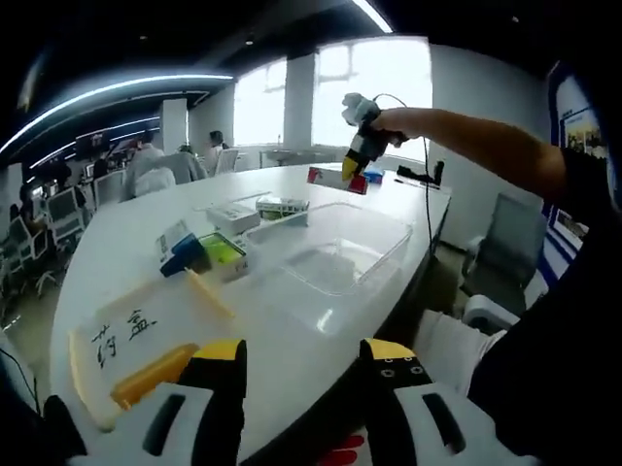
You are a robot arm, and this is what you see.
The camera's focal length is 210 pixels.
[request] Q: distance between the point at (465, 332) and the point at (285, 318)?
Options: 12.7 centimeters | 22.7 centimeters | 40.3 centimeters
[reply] 40.3 centimeters
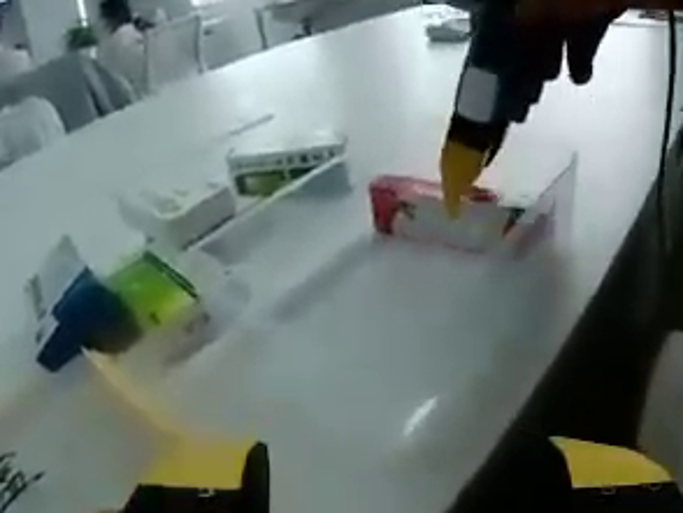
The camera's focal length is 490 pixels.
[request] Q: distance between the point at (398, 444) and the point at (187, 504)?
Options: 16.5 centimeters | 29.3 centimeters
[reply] 16.5 centimeters
